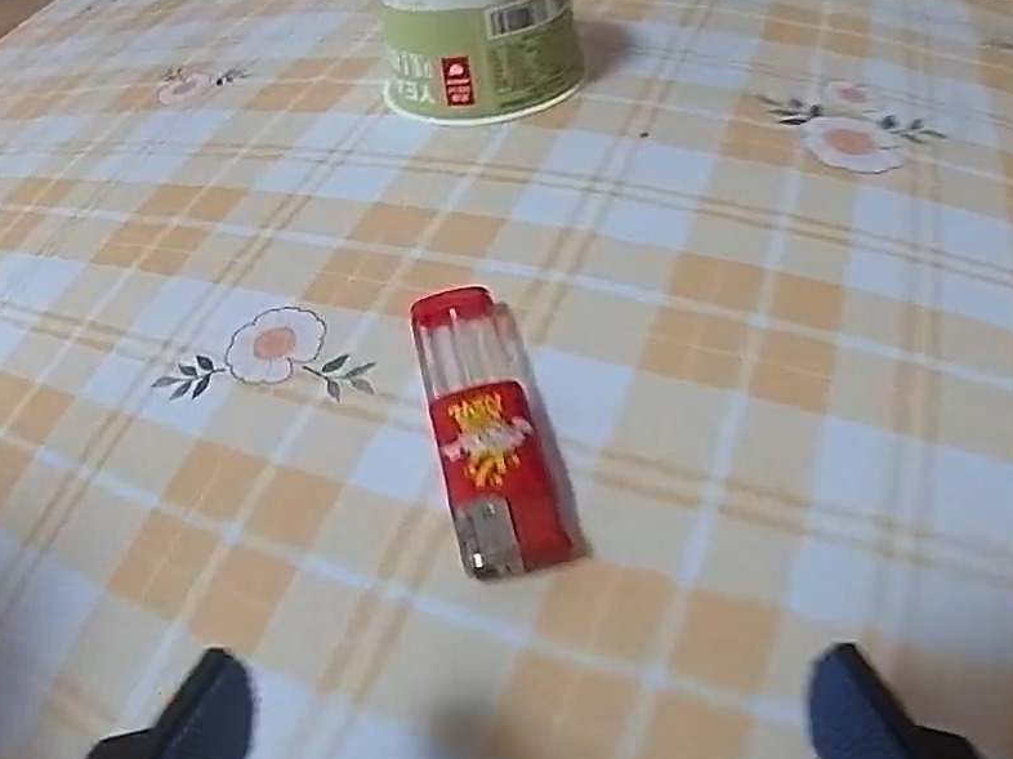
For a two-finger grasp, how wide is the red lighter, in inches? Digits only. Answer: 0.9
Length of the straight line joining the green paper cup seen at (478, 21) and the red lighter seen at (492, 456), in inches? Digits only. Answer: 6.8
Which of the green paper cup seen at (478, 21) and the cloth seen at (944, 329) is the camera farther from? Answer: green paper cup
